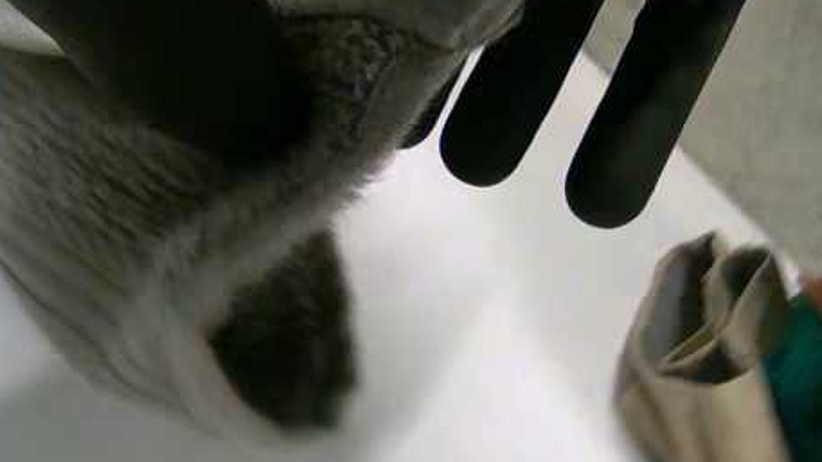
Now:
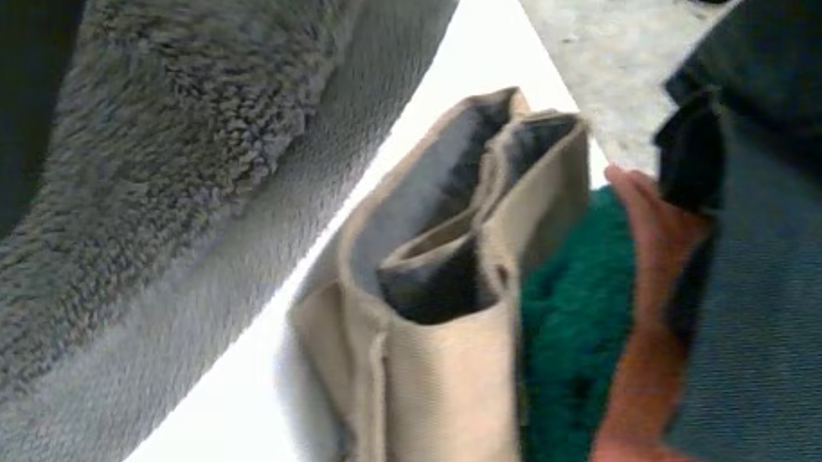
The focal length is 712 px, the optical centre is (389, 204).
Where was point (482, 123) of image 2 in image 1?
[692, 264]
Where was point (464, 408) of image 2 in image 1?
[747, 432]
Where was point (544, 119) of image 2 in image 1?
[741, 255]
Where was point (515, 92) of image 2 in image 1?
[713, 237]
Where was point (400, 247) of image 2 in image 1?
[665, 356]
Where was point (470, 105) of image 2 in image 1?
[678, 252]
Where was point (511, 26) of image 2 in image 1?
[686, 176]
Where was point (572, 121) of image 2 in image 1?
[763, 253]
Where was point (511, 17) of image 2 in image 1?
[684, 169]
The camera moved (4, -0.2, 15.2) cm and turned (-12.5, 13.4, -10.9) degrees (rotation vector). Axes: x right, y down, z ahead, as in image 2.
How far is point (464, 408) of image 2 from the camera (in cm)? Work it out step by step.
Match in image 1: (747, 432)
Lens distortion: small
Corrected for the turn = (747, 432) rotated by (12.5, -13.4, 10.9) degrees = (517, 300)
Shift in y = 300 − 408 = -108 px
Pixels from centre = 300 − 204 = 96 px
Depth = (focal length × move down − pixels from centre × move ahead) ÷ shift = (712 × (-0.2) − 96 × 15.2) ÷ (-108) = (-142.4 − 1459.2) ÷ (-108) = -1601.6 ÷ (-108) = 14.8 cm
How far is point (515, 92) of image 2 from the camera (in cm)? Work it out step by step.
Match in image 1: (713, 237)
Lens distortion: small
Corrected for the turn = (713, 237) rotated by (12.5, -13.4, 10.9) degrees = (533, 126)
Shift in y = 126 − 92 = 34 px
Pixels from centre = 126 − 204 = -78 px
Depth = (focal length × move down − pixels from centre × move ahead) ÷ shift = (712 × (-0.2) − (-78) × 15.2) ÷ 34 = (-142.4 − (-1185.6)) ÷ 34 = 1043.2 ÷ 34 = 30.7 cm
